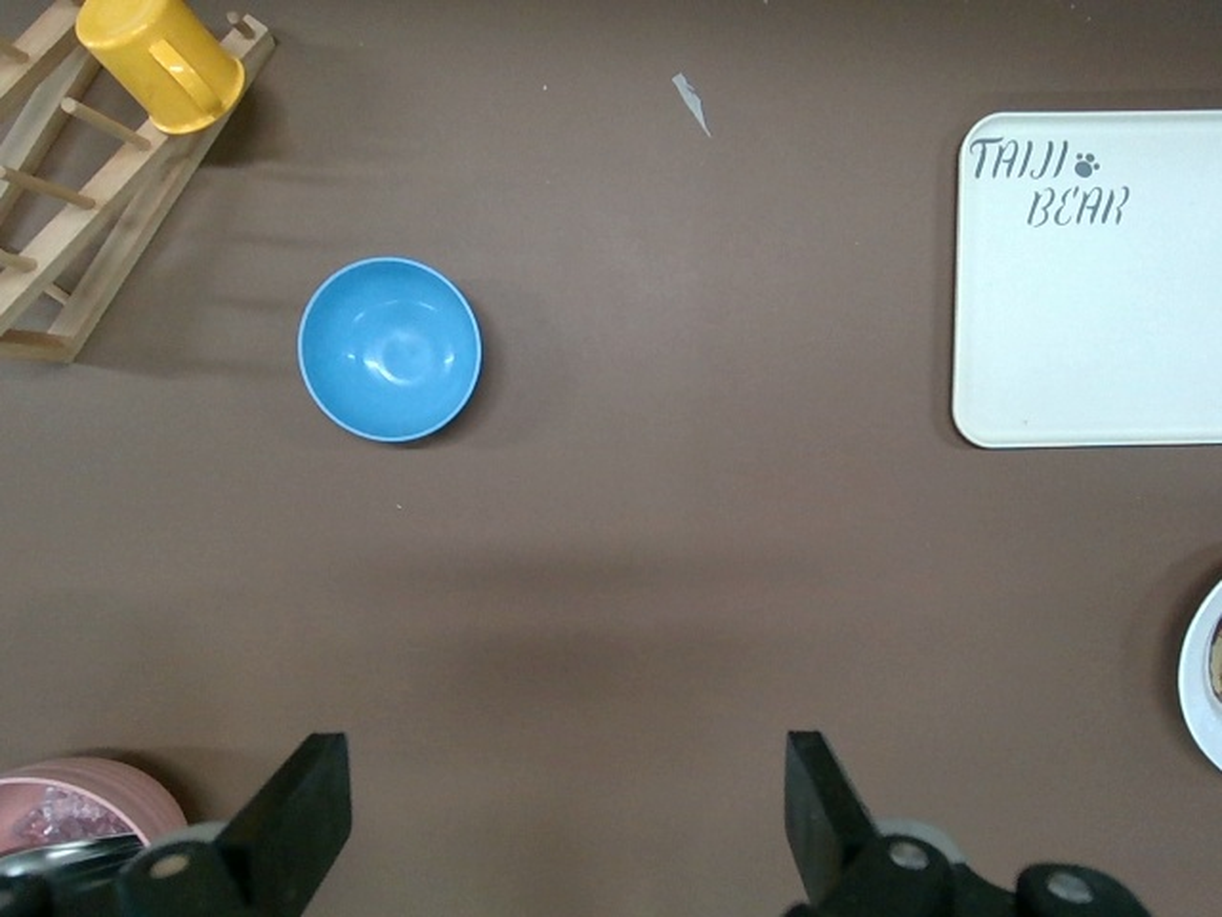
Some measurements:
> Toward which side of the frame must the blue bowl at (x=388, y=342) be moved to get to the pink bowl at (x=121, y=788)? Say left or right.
left
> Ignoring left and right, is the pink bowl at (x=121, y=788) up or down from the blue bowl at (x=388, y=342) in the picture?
down
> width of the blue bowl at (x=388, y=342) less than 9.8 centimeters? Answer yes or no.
no
